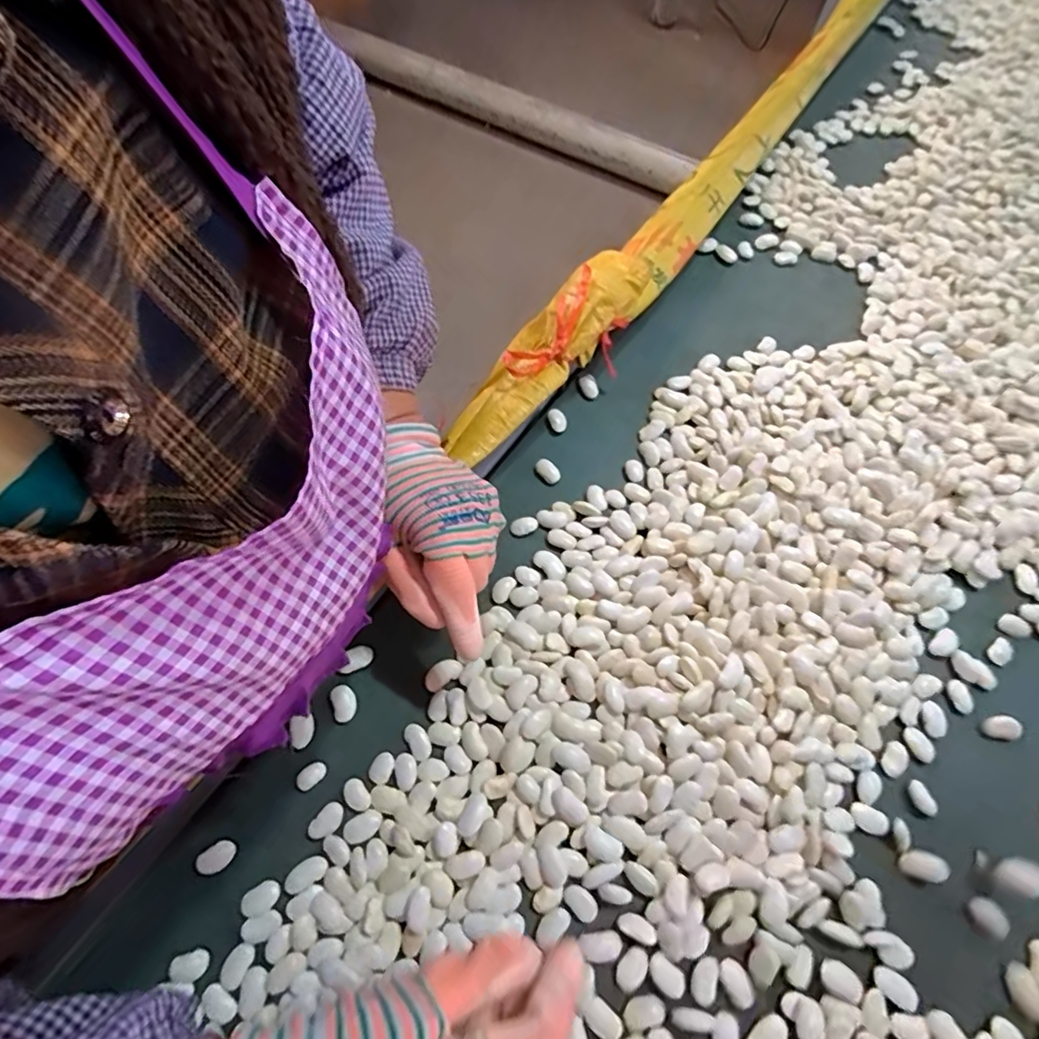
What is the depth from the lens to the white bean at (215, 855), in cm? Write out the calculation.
Edge pixels: (197, 873), (235, 844)
Actual span parallel to the image plane ≈ 2.8 cm
Apparent span = √((235 − 197)² + (873 − 844)²) = 48 px
Focal length ≈ 560 px
Depth = focal length × actual span ÷ apparent span = 560 × 2.8 ÷ 48 = 32.7 cm
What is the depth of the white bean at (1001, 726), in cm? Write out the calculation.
Edge pixels: (980, 726), (1023, 730)
Actual span parallel to the image plane ≈ 2.9 cm
Apparent span = √((1023 − 980)² + (730 − 726)²) = 43 px
Depth = focal length × actual span ÷ apparent span = 560 × 2.9 ÷ 43 = 37.8 cm
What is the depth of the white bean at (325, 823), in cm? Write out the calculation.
Edge pixels: (341, 805), (311, 839)
Actual span parallel to the image plane ≈ 2.8 cm
Apparent span = √((341 − 311)² + (839 − 805)²) = 45 px
Depth = focal length × actual span ÷ apparent span = 560 × 2.8 ÷ 45 = 34.8 cm
